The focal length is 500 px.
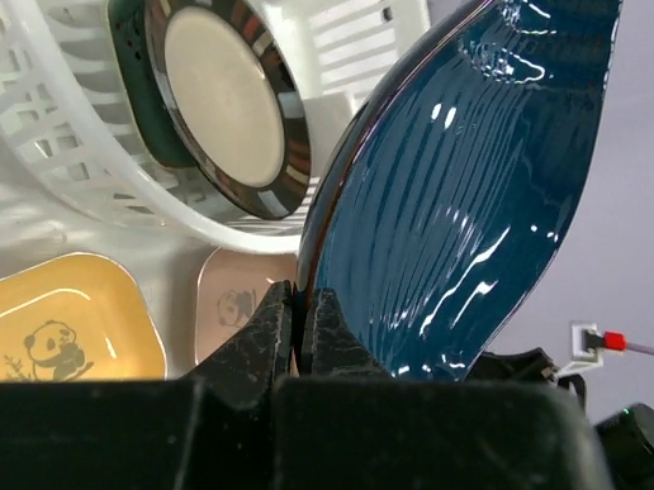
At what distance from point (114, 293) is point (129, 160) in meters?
0.171

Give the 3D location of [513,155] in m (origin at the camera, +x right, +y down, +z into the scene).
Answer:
(0.075, -0.036, 0.200)

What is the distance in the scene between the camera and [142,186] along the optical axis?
0.837ft

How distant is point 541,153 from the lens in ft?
0.674

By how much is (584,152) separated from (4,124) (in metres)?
0.338

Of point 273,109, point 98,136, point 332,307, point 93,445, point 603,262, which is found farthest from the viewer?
point 603,262

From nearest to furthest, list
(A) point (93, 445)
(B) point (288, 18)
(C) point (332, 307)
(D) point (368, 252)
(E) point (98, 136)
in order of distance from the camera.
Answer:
(A) point (93, 445), (C) point (332, 307), (D) point (368, 252), (E) point (98, 136), (B) point (288, 18)

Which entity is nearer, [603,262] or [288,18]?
[288,18]

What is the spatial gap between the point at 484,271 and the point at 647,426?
0.355m

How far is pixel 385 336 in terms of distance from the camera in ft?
0.632

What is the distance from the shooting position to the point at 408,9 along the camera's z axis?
0.507 meters

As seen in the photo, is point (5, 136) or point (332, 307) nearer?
point (332, 307)

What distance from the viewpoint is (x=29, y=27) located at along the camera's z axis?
21.8cm

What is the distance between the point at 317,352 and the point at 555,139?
160mm

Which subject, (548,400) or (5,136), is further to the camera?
(5,136)

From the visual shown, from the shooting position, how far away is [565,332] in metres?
0.789

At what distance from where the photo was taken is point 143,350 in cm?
39.8

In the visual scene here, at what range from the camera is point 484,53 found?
0.574ft

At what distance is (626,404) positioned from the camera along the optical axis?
74.6 cm

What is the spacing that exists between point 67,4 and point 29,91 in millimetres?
152

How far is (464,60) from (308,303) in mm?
103

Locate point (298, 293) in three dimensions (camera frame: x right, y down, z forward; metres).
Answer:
(-0.008, 0.013, 0.134)

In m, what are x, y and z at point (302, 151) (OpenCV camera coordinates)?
(-0.025, -0.095, 0.503)
